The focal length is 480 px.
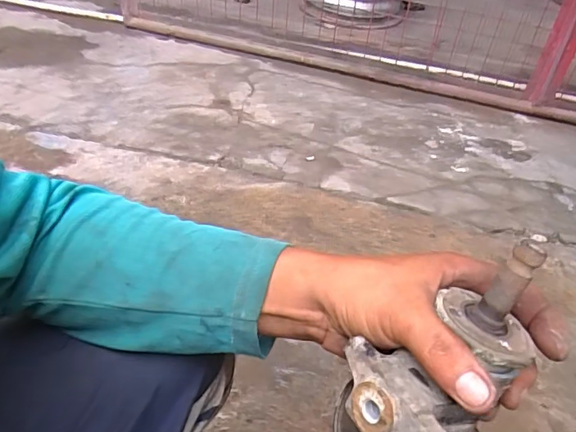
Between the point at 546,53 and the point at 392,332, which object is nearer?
the point at 392,332

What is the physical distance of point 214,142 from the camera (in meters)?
1.111

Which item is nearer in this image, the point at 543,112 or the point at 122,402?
the point at 122,402

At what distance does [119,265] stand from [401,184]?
0.857 m

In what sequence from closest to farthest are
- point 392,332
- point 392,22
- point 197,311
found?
point 392,332 → point 197,311 → point 392,22

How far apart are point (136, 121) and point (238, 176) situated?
297 mm

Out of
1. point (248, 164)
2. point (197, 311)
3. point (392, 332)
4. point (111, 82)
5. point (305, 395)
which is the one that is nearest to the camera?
point (392, 332)

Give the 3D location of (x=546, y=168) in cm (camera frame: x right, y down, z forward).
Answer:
(65.9, -12.1, 118.7)

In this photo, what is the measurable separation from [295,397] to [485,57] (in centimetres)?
121.8

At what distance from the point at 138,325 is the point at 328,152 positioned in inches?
34.43

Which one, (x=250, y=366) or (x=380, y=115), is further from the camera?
(x=380, y=115)

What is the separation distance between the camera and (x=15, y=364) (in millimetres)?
346

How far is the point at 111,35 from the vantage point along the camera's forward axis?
148.2 centimetres

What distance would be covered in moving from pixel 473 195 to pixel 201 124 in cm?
66.3

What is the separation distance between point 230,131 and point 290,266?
2.949 ft

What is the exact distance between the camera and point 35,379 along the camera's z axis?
34.1cm

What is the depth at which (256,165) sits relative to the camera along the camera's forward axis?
3.486 ft

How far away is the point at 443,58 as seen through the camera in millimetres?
1556

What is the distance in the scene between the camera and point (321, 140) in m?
1.171

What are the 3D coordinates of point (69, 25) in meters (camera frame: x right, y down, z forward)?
(-0.667, -0.585, 1.505)

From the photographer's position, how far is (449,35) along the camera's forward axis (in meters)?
1.503

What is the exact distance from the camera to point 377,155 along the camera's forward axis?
1164 mm

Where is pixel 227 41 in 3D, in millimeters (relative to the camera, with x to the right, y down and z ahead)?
(-184, -542, 1494)
